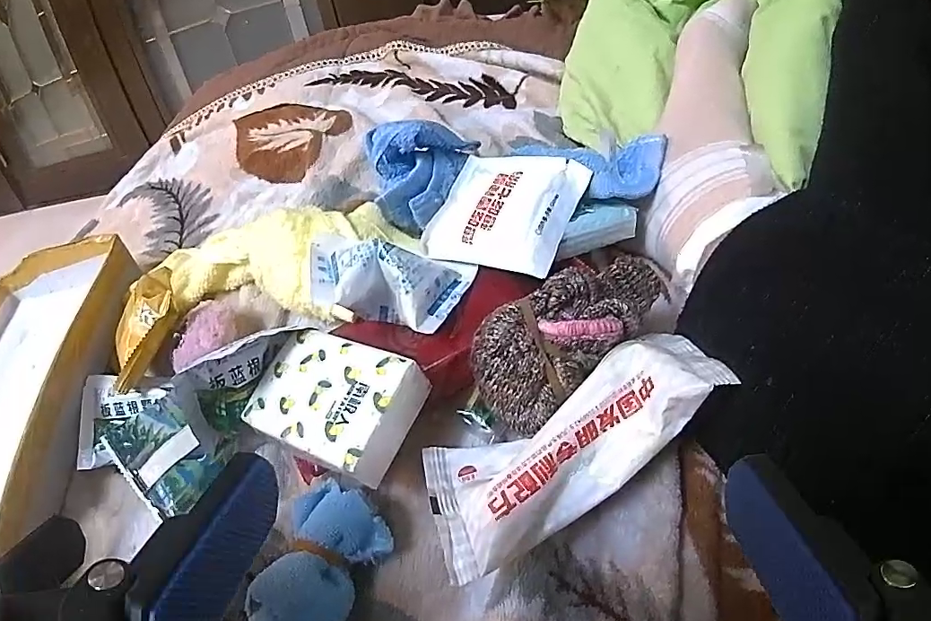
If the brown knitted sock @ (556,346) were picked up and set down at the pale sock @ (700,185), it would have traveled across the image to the right.
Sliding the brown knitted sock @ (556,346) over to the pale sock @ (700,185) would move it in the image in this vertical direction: up.
